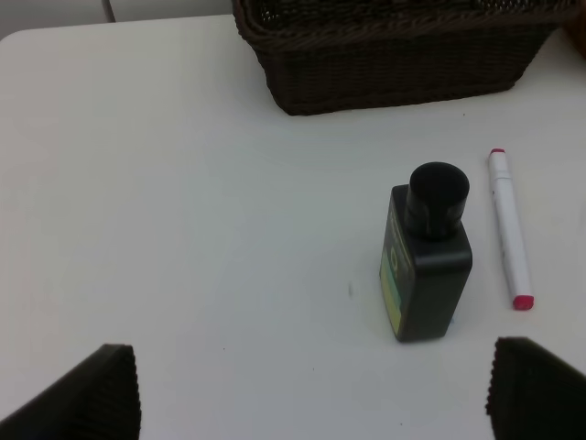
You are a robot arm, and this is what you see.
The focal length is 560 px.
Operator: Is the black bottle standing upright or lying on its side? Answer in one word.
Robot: Upright
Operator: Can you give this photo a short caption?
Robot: Black bottle and marker on white table
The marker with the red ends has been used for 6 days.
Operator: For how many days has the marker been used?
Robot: The marker has been used for 6 days.
Operator: Straight-line distance, pixel (213, 414) to the point at (426, 257)? Tell me briefly.
Robot: The distance is about 18.3 cm.
Operator: I want to know how far the point at (426, 257) is from the camera. Tell me briefly.
Robot: The camera is 32.7 cm from the point at (426, 257).
Operator: What's the distance from my viewpoint to pixel (89, 295)? Tell me briefly.
Robot: Close to 44.7 cm.
Operator: Work out how far pixel (356, 16) is from the camera's viewpoint. Tell me briefly.
Robot: Somewhere near 59.8 cm.
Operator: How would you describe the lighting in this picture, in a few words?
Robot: Soft and fairly even
